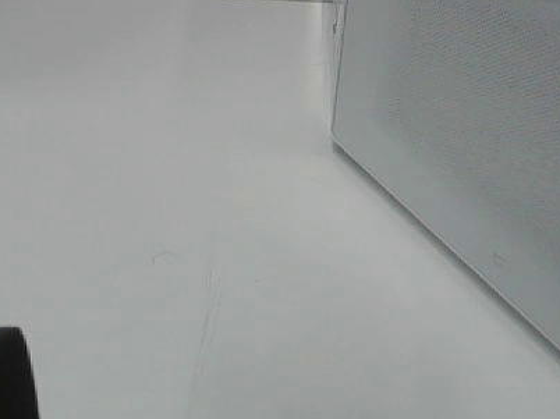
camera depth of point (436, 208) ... 46.4 centimeters
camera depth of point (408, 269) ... 46.9 centimeters
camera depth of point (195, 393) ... 40.4 centimeters
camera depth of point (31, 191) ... 51.4 centimeters
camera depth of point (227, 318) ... 44.0 centimeters
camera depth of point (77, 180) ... 52.3 centimeters
